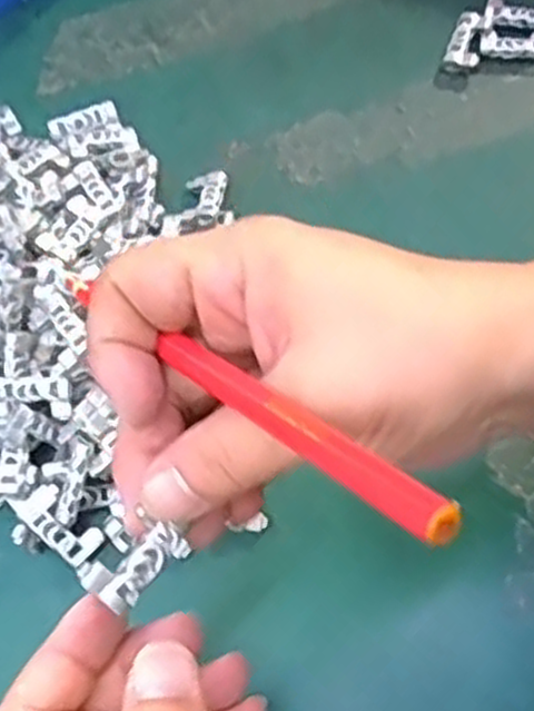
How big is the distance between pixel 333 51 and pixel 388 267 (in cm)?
23.4

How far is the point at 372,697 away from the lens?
0.921 feet

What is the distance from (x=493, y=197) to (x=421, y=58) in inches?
3.22

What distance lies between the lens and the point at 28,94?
0.426m

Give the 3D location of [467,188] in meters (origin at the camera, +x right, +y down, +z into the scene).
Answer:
(0.087, -0.070, 0.370)

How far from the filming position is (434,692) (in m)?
0.278

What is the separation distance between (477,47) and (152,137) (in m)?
0.152

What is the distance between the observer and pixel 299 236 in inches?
8.48

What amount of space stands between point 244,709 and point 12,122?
295 millimetres

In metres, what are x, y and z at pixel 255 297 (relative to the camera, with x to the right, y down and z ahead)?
(-0.002, -0.014, 0.215)

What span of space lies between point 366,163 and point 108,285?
0.638 ft

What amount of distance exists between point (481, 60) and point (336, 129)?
7.3 centimetres

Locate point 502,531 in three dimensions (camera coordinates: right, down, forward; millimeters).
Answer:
(87, 65, 300)

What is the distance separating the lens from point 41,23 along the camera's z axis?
1.465ft

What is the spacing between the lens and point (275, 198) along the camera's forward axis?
14.92 inches

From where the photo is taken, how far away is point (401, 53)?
411 millimetres

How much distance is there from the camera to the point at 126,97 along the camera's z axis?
0.411 m

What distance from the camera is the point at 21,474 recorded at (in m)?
0.317
